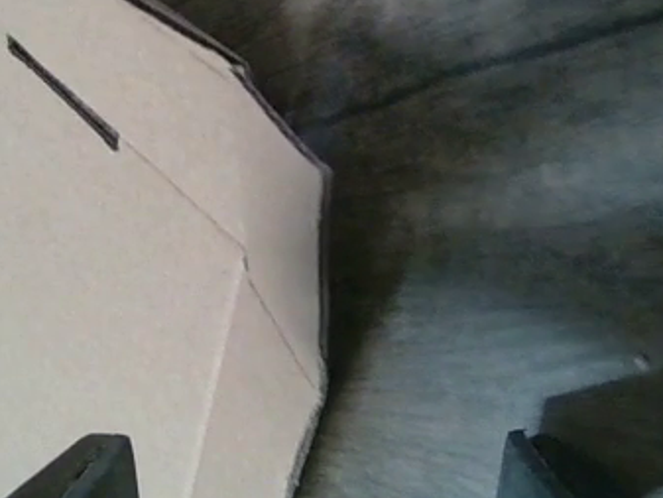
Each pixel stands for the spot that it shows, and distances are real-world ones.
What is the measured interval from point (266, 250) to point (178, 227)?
2.6 centimetres

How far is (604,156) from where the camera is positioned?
0.080 meters

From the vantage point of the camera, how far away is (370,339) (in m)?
0.114

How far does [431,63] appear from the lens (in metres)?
0.092

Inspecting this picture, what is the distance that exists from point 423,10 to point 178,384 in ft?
0.326

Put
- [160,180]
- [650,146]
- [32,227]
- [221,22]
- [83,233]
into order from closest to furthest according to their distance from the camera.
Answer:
[650,146]
[221,22]
[160,180]
[83,233]
[32,227]

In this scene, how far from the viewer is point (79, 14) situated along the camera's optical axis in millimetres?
148

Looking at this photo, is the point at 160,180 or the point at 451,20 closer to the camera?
the point at 451,20

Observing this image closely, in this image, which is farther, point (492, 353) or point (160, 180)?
point (160, 180)

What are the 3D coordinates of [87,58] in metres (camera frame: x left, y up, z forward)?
(0.049, 0.038, 0.150)

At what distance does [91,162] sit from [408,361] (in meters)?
0.088

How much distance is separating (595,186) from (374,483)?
63 millimetres

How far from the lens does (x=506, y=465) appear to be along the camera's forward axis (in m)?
0.096

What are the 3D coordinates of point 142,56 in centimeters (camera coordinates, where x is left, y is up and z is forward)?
(3.4, 3.5, 13.6)

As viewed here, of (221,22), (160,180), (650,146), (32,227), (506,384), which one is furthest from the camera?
(32,227)

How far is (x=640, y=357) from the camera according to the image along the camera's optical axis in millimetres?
84

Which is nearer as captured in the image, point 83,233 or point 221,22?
point 221,22

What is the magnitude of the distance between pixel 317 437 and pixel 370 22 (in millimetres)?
69

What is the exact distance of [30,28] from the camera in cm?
16.5

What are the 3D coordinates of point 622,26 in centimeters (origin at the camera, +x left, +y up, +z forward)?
(-2.9, 2.2, 7.5)

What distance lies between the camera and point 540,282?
9.0 cm

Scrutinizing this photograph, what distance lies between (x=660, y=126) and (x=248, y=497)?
108 millimetres

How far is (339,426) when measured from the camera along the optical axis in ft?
0.410
